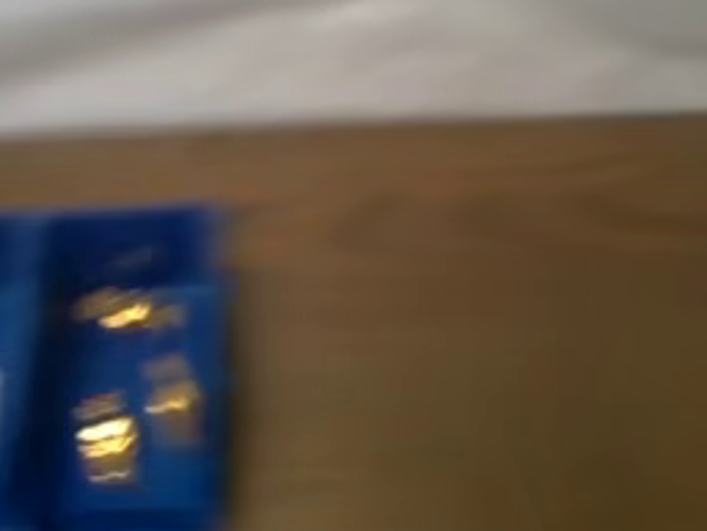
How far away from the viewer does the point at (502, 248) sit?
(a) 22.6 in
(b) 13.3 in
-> (a)
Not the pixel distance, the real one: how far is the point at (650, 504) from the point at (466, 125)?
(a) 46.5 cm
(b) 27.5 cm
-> (b)
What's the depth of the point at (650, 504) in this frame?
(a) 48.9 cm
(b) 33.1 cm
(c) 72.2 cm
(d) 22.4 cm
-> (a)
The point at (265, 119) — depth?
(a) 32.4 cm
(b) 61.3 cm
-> (b)
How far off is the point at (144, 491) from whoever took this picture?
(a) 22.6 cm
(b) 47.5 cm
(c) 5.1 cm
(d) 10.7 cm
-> (b)
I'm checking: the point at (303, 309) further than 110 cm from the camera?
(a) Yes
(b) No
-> (b)
